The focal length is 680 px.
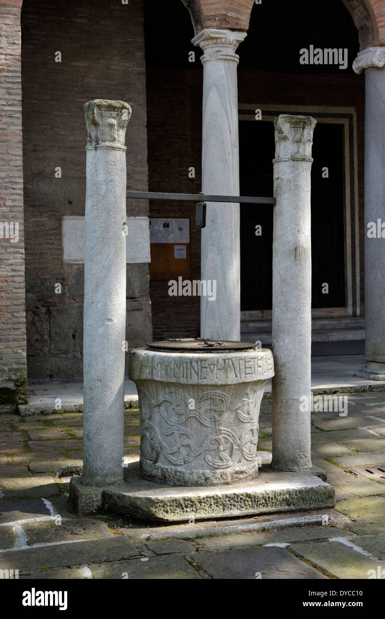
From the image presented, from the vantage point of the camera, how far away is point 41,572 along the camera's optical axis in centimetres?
293

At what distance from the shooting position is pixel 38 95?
25.3ft

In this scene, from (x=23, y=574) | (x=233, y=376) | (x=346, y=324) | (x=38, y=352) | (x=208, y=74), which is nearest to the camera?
(x=23, y=574)

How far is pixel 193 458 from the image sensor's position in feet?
12.1

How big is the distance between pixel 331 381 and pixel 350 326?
13.0 feet

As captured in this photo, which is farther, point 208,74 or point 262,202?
point 208,74

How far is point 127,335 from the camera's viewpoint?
807 cm

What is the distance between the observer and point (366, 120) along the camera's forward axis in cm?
767

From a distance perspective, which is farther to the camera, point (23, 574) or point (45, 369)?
point (45, 369)

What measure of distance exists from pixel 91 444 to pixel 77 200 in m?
4.68

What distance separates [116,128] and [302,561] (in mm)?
2381

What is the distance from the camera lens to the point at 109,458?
3717mm

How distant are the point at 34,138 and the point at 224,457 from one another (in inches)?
205

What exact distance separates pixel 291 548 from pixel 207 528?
1.54 feet

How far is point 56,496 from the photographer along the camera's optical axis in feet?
13.3

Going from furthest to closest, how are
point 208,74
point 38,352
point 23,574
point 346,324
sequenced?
1. point 346,324
2. point 38,352
3. point 208,74
4. point 23,574

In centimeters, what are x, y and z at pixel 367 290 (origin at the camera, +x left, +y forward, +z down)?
(-197, 768, -21)

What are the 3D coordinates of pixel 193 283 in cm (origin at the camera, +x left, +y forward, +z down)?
(-2, 1064, -40)

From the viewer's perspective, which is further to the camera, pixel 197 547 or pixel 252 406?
pixel 252 406

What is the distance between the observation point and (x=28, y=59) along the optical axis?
7.65 metres

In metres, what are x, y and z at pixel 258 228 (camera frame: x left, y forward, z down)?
(-1.09, 11.16, -1.32)

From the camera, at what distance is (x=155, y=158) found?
10.5 metres

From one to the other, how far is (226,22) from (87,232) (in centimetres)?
388
